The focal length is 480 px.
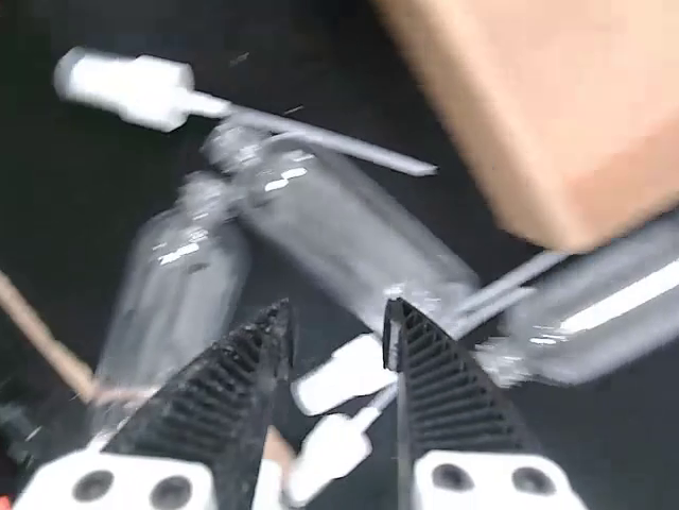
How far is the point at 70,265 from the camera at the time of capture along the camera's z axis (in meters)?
0.208

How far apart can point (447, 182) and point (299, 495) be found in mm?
162

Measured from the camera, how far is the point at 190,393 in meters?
0.097

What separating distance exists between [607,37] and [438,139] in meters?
0.082

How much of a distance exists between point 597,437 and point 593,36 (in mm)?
192

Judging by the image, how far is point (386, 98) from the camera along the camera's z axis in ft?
0.666

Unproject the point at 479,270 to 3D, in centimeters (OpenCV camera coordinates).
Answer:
(6.7, 0.9, 22.3)

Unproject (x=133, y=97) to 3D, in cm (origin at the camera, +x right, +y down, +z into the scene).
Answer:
(-7.8, -5.9, 18.8)

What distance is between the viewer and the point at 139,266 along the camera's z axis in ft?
0.684

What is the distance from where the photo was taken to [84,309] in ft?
0.698

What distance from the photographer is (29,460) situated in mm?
221

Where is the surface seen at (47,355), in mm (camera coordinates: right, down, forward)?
(-128, 47, 216)

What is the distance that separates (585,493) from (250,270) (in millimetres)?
210

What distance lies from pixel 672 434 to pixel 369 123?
22.5cm

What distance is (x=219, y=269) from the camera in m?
0.208

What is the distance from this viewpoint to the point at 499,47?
20.1 centimetres

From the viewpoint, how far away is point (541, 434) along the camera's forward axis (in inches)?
9.59

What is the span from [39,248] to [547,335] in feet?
0.712
